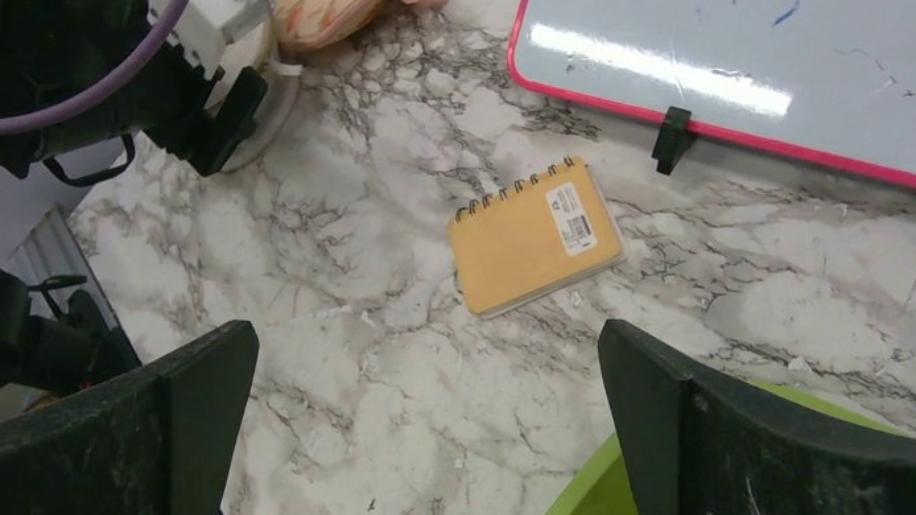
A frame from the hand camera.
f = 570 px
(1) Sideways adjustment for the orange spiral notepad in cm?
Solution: right by 6.3
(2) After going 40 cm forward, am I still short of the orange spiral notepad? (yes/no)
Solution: no
